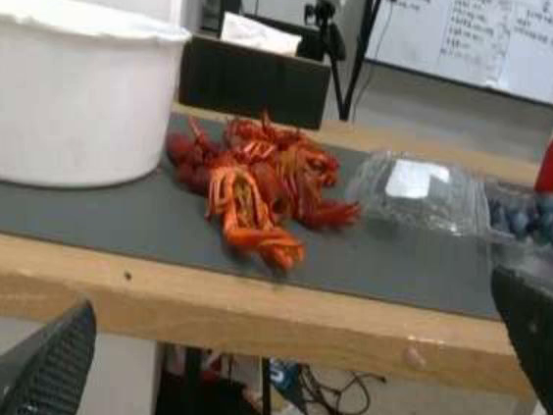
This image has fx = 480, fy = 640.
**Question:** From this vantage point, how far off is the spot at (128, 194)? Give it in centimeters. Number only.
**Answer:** 36

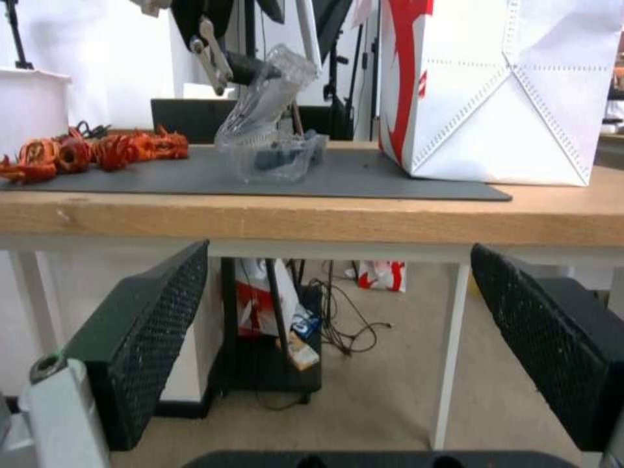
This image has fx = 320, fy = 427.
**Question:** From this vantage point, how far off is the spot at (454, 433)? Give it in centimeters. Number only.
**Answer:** 108

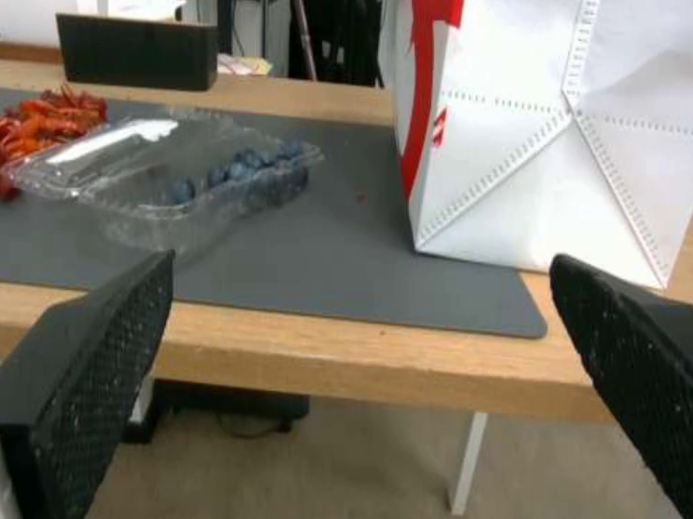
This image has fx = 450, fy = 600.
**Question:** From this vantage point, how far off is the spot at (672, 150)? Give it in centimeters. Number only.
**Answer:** 33

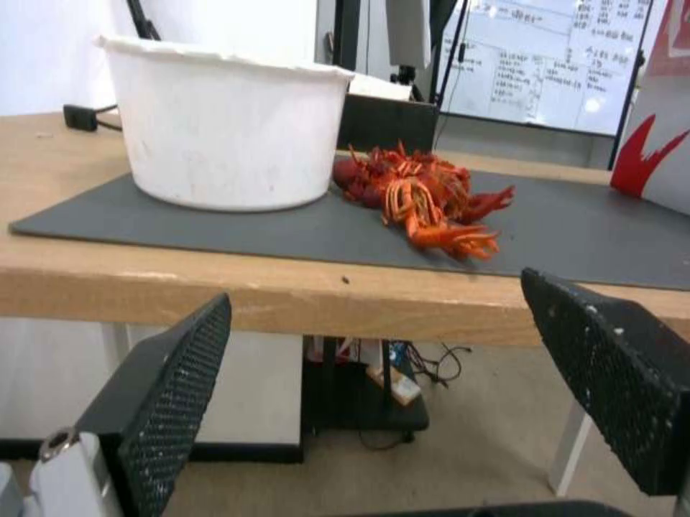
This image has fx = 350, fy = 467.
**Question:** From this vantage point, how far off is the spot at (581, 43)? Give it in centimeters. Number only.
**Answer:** 245

